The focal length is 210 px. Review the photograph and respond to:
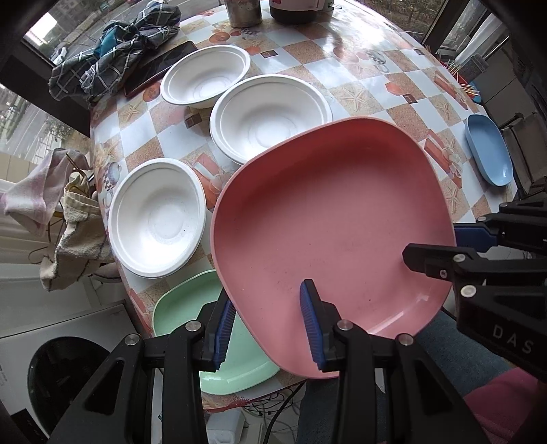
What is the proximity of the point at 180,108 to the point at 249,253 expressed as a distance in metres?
0.266

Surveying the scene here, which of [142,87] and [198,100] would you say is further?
[142,87]

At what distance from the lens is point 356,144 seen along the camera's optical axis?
0.111m

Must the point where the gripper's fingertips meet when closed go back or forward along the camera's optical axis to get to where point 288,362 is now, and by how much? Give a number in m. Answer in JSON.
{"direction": "back", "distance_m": 0.022}

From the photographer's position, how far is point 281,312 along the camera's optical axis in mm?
122

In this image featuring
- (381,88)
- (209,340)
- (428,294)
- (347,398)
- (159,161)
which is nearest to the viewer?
(347,398)

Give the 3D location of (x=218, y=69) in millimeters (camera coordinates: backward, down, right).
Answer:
(-251, -259, -78)

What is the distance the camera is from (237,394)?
21.3cm

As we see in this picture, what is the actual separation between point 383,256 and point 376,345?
0.074m

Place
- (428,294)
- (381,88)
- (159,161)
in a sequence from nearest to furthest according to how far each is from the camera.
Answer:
(428,294) → (159,161) → (381,88)

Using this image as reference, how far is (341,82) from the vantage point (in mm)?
241

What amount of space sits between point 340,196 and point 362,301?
0.070m

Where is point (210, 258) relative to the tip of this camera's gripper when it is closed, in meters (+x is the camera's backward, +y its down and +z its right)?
(-0.104, -0.006, -0.066)

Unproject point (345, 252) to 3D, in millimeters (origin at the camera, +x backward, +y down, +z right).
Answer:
(-125, 12, 48)

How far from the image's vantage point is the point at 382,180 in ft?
0.395

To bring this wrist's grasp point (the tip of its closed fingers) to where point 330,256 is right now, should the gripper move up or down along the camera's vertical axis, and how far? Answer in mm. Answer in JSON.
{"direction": "up", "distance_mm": 20}

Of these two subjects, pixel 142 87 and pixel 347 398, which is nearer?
pixel 347 398

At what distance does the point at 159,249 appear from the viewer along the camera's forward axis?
23.4 centimetres

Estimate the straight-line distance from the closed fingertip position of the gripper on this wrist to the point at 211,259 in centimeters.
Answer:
12.2

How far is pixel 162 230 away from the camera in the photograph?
9.38 inches

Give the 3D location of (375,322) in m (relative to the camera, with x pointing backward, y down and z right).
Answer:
(-0.122, 0.061, 0.074)

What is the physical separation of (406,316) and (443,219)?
0.071 metres

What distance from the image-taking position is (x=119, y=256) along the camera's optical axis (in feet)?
0.625

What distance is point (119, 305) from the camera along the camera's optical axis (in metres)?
0.722

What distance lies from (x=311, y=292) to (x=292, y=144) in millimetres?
76

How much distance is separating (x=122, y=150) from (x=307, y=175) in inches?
11.85

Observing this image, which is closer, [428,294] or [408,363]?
[408,363]
